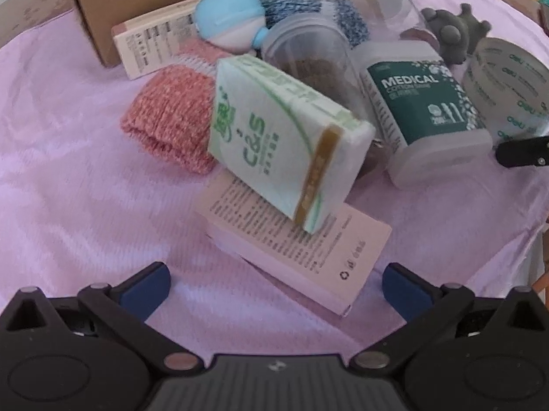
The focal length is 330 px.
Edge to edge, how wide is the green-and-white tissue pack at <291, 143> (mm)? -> Close to 63 mm.
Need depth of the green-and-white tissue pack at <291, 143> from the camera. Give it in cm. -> Roughly 10.8 cm from the viewpoint.
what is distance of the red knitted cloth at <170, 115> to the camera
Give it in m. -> 0.160 m from the camera.
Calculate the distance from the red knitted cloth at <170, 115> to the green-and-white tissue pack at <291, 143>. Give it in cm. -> Approximately 8.3 cm.
